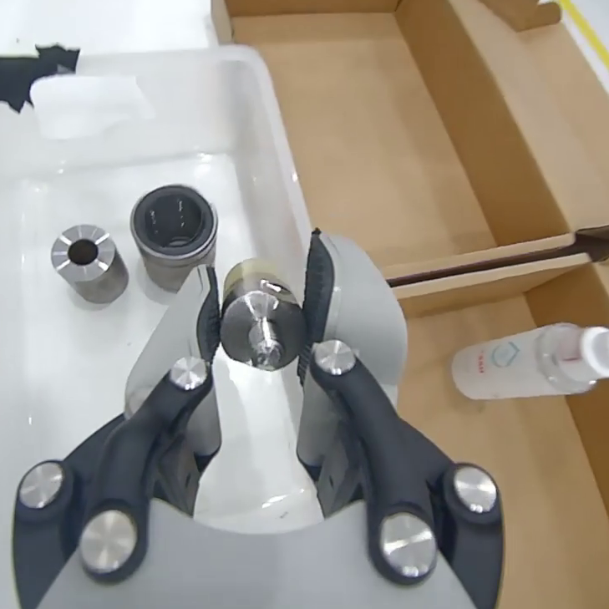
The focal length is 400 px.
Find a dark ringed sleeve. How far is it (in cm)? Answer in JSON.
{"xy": [171, 232], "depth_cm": 26.9}
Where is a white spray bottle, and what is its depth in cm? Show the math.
Position in the image: (550, 362)
Edge pixels: (554, 324), (561, 395)
Size in the image = sqrt((561 - 554)**2 + (395 - 324)**2) = 71 px
Actual size ~ 4.0 cm
Depth = focal length * actual size / size in the image = 400 * 4.0 / 71 = 22.5 cm
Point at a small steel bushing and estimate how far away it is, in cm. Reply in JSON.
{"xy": [89, 261], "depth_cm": 25.7}
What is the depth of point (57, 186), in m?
0.31
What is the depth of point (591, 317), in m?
0.28
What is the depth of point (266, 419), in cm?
27.7
